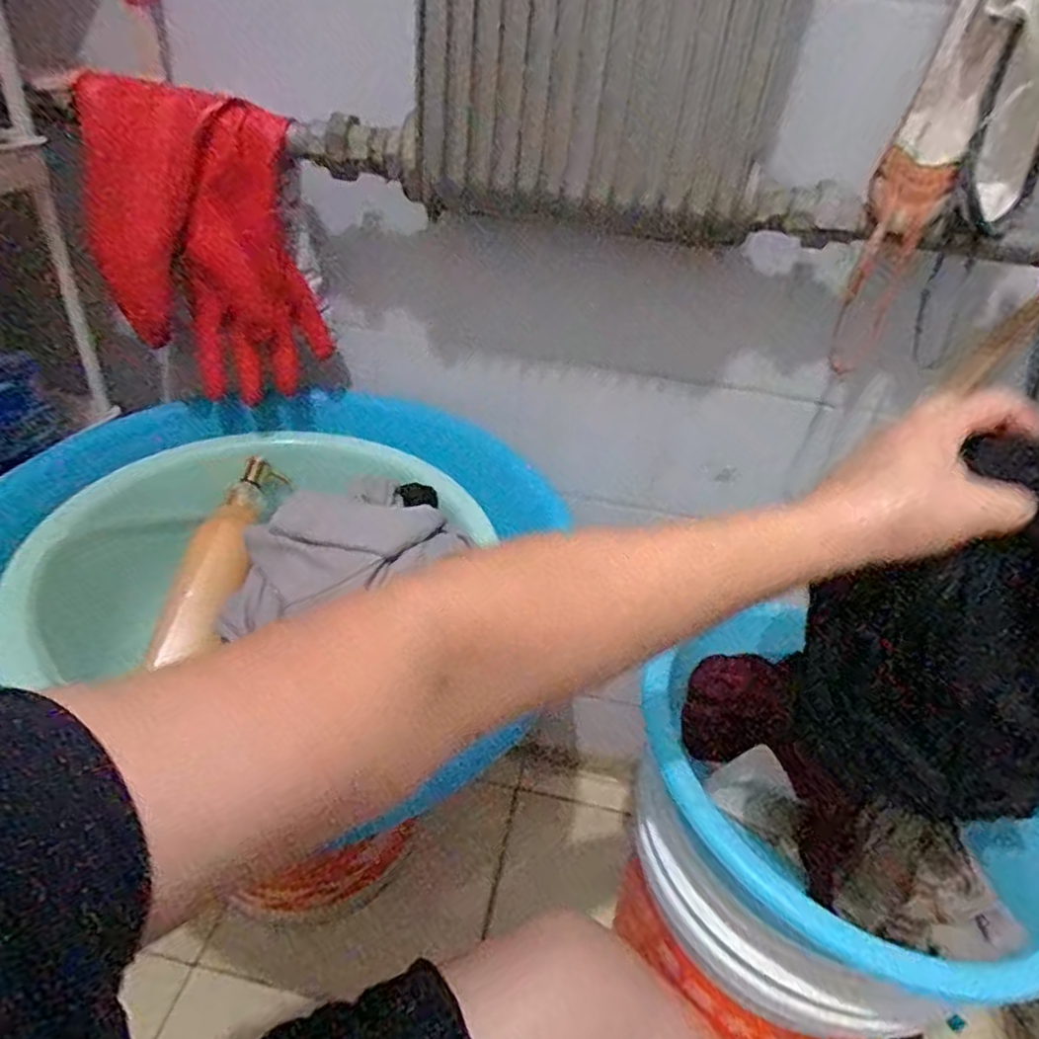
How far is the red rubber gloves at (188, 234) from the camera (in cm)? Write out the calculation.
Endpoints: (181, 86), (250, 405)
Actual size ≈ 27.2 cm
Size in pixels = √((250 − 181)² + (405 − 86)²) = 326 px
Focal length ≈ 700 px
Distance from the camera = focal length × actual size / size in pixels = 700 × 27.2 / 326 = 58.4 cm
